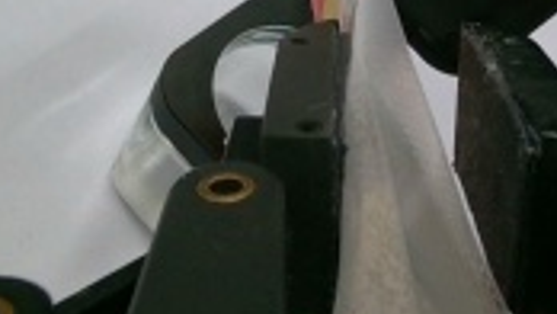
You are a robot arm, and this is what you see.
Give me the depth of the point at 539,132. Around 7.7 cm.
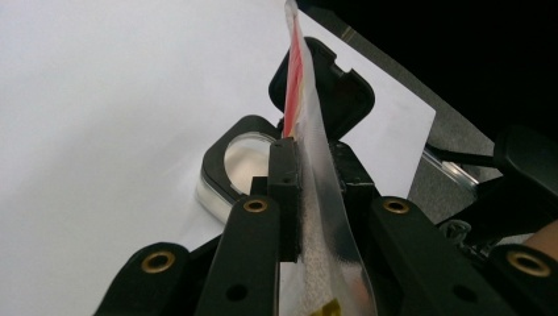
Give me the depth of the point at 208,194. Around 25.4 cm.
